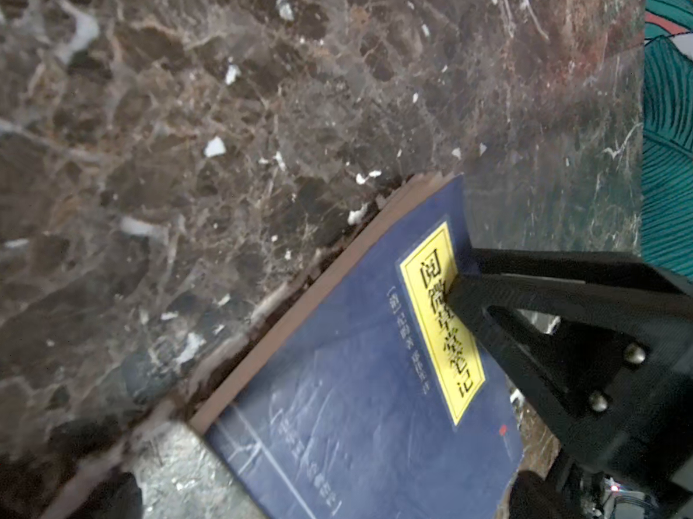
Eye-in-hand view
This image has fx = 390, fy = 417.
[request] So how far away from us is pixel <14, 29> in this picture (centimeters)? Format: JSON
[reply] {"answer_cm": 7.4}
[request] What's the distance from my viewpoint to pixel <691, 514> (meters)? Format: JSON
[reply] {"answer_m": 0.137}
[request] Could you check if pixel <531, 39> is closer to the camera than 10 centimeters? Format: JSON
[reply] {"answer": false}
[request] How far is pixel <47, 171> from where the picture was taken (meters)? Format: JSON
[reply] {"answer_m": 0.079}
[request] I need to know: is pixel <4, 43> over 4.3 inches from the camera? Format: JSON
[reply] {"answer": false}
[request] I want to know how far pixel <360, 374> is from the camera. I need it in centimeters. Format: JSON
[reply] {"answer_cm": 14.1}
